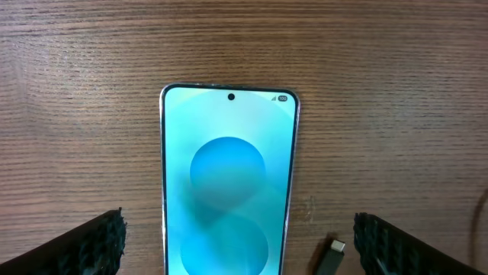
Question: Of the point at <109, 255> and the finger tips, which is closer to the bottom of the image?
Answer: The point at <109, 255>

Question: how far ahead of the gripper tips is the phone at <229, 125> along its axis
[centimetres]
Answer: 4.6 cm

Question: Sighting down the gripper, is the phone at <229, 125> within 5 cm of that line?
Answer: Yes

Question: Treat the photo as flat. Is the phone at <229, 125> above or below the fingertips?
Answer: Above

